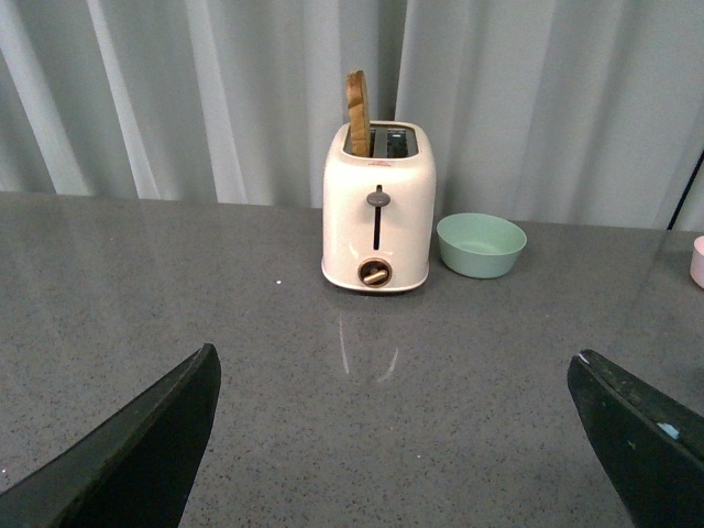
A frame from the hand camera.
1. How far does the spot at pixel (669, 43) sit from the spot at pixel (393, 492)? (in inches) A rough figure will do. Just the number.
26
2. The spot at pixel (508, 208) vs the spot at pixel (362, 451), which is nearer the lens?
spot at pixel (362, 451)
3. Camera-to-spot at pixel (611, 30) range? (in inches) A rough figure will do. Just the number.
23
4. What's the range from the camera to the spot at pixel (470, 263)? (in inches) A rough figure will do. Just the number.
22
